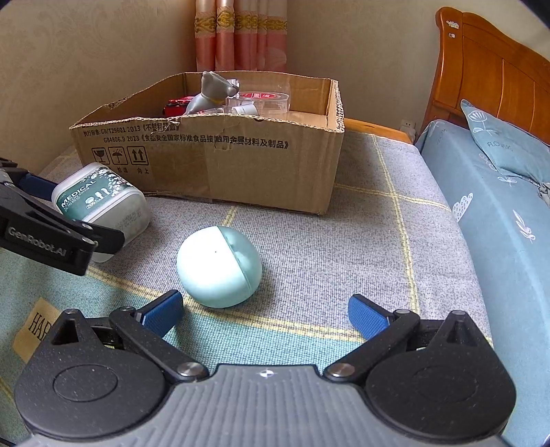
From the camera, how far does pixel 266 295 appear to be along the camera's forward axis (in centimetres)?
15.7

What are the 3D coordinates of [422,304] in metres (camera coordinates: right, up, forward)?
(0.108, -0.047, 0.152)

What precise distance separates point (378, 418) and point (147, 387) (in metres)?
0.05

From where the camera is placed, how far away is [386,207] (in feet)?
0.73

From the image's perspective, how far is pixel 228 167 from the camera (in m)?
0.19

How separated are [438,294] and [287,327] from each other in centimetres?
11.6

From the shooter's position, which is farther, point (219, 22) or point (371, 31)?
point (371, 31)

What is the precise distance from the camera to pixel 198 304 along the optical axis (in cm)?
15.0

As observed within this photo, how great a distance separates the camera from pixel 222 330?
0.14 meters

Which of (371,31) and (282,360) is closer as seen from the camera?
(282,360)

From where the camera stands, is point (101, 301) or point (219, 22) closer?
point (101, 301)

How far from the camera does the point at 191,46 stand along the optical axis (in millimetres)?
583

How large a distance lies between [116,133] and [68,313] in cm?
16.6

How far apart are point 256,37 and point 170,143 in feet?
2.44

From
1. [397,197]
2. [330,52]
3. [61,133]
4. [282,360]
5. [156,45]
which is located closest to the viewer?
[282,360]

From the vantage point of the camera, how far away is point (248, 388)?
51 mm

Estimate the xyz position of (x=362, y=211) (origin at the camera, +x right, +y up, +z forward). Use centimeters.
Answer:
(8.4, 2.2, 21.7)

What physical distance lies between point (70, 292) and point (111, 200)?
0.08 meters

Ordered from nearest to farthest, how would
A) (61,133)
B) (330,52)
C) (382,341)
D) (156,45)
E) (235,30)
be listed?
(382,341) → (61,133) → (156,45) → (235,30) → (330,52)

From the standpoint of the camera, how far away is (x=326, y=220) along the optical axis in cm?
20.6

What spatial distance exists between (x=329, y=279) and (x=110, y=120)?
11.09 inches

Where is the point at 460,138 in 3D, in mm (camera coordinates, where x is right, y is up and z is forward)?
(755, 384, 737)

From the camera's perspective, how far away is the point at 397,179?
0.26m
